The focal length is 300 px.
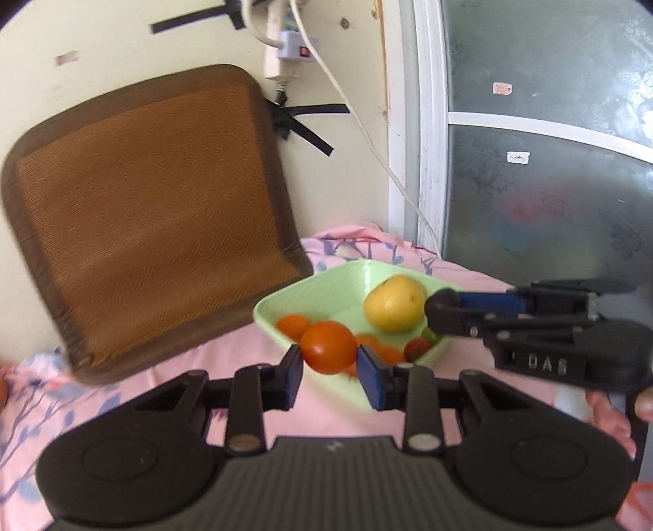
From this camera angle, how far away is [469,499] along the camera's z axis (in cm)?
4.1

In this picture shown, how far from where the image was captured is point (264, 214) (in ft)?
1.371

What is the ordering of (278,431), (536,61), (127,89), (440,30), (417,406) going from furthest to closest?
(440,30) > (536,61) > (127,89) > (278,431) > (417,406)

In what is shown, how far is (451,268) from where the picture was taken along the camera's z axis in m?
0.441

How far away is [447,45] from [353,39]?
17.3 centimetres

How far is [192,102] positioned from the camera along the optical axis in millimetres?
302

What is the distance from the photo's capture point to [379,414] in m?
0.224

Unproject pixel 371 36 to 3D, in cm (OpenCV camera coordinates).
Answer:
(7.2, -47.4, 44.7)

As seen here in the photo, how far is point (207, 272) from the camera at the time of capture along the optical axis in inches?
15.45

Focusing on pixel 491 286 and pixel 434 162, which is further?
pixel 434 162

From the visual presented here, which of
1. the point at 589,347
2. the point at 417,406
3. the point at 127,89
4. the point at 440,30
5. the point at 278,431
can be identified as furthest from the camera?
the point at 440,30

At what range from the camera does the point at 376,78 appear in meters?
0.492

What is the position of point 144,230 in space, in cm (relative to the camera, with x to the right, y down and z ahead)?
(-23.4, -6.3, 32.0)

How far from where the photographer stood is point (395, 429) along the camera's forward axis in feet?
0.685

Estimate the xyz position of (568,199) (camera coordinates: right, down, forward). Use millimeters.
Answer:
(361, -125, 354)

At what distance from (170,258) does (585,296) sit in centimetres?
42.8

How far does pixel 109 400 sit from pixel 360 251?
443mm

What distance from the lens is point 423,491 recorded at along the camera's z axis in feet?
0.144

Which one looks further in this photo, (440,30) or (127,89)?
(440,30)

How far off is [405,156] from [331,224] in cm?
20.4

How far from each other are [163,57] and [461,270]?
1.712ft

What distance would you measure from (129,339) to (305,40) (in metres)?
0.432

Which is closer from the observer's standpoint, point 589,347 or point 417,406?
point 417,406
